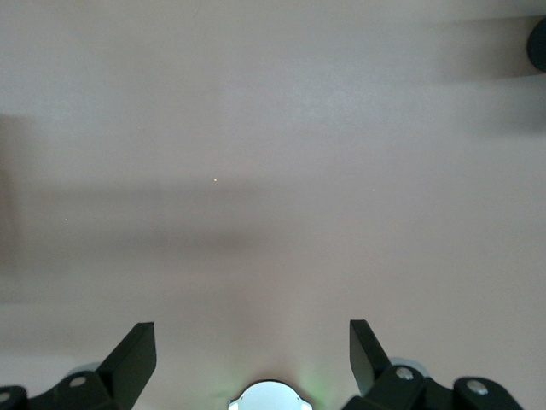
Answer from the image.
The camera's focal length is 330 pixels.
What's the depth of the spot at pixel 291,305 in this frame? about 694 mm
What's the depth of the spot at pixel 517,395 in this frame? about 732 mm
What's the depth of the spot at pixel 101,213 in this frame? about 657 mm
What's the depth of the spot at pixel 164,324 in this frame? about 711 mm
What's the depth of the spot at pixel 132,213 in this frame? about 656 mm
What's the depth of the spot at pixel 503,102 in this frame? about 595 mm
